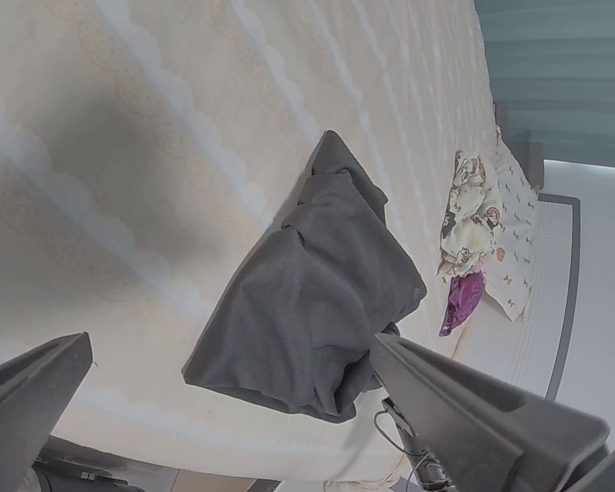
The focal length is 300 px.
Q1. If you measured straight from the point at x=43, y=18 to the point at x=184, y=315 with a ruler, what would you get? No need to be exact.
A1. 7 in

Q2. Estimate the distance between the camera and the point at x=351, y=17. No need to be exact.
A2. 9 in

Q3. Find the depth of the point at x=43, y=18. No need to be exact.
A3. 3 in

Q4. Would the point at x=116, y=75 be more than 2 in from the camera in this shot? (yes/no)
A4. Yes

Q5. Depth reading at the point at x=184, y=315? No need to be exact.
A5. 7 in

